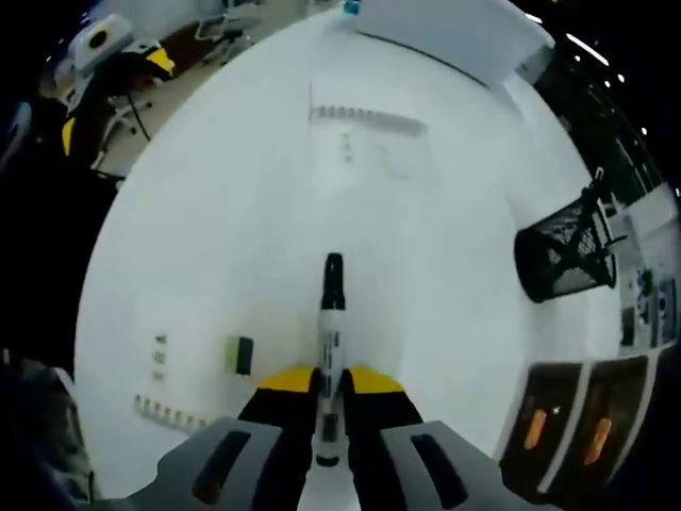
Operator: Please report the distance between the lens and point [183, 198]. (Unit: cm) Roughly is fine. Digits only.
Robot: 14
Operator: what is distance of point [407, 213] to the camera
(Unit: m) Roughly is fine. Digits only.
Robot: 0.16
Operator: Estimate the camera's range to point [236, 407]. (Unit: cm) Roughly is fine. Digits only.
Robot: 10
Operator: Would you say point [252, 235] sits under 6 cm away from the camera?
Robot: no
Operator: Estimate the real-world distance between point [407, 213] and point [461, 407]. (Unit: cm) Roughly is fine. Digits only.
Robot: 15
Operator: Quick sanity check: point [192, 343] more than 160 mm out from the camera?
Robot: no
